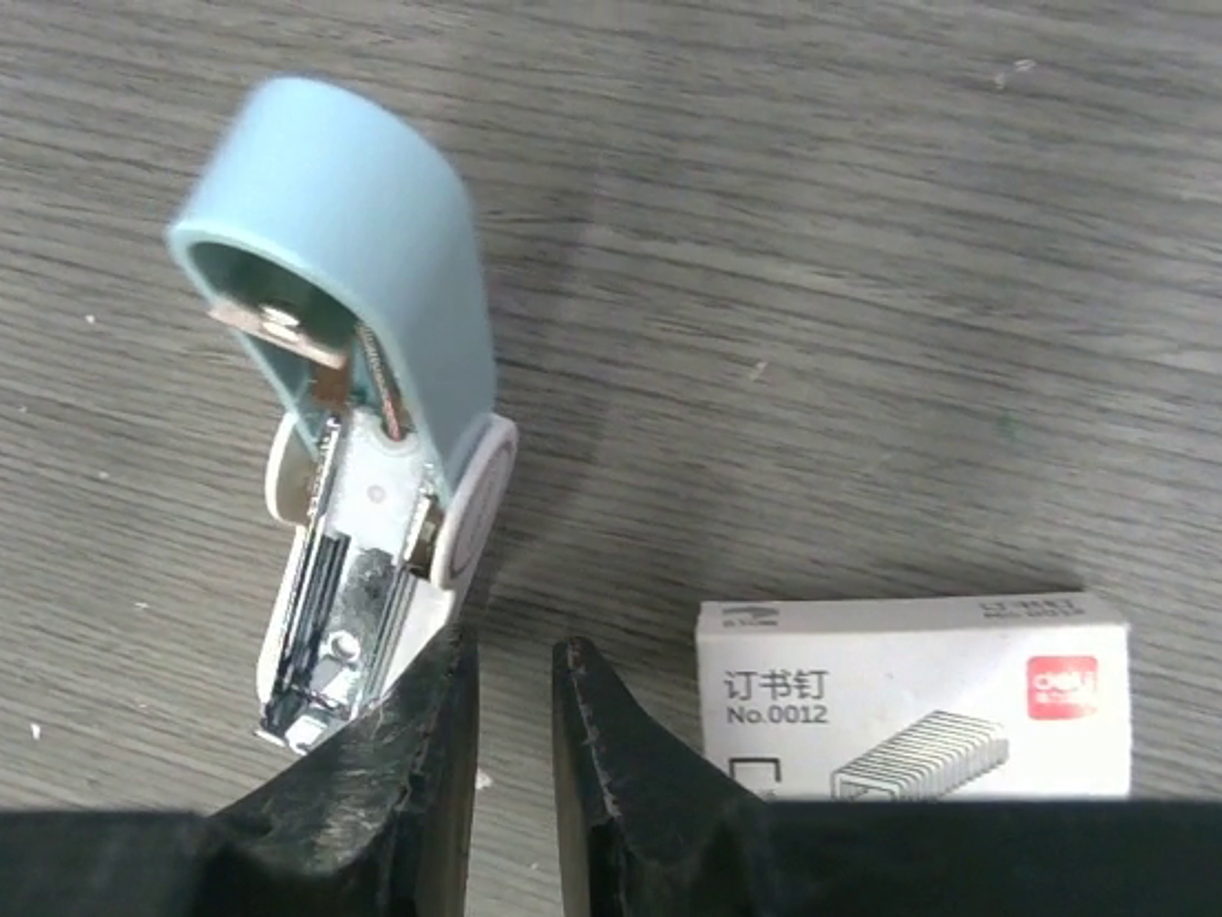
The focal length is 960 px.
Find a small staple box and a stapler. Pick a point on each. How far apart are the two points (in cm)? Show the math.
Small staple box: at (949, 697), depth ≈ 12.3 cm
Stapler: at (323, 230), depth ≈ 7.9 cm
Gap across the image ≈ 8.5 cm
Depth gap = 12.3 - 7.9 = 4.4 cm
Total distance = √(gap across the image² + depth gap²) = √(8.5² + 4.4²) = 9.6 cm
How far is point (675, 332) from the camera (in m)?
0.14
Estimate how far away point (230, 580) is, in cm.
16.1
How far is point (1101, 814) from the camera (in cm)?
3.4
